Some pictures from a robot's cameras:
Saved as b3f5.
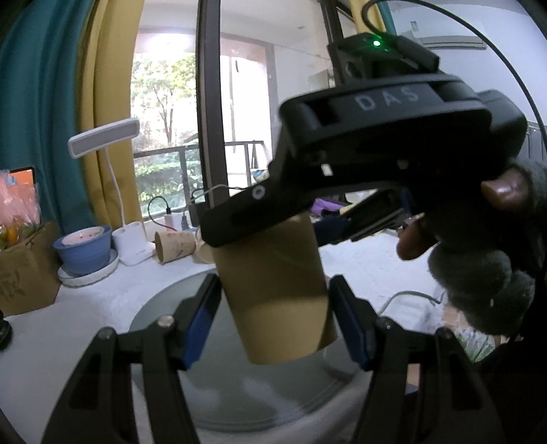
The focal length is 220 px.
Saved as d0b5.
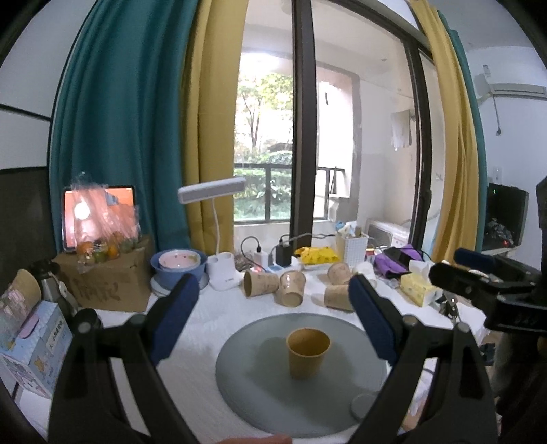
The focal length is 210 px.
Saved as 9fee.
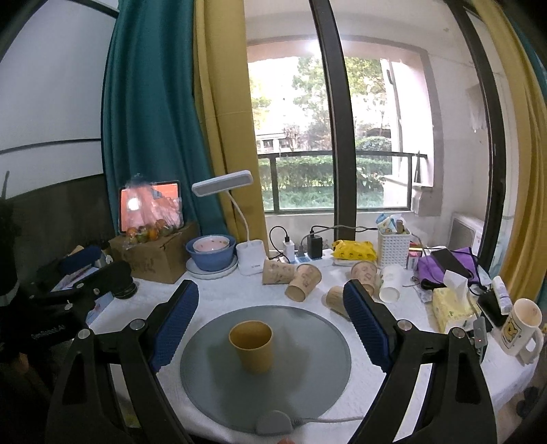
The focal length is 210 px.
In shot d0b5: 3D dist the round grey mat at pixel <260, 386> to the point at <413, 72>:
1599 mm.
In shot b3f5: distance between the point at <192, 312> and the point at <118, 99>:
554 mm.
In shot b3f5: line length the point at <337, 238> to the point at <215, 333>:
189 mm.
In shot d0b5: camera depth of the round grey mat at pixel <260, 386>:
261 mm.
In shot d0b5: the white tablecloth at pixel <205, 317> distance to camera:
431 mm.
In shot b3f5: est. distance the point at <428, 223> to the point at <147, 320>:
331 mm.
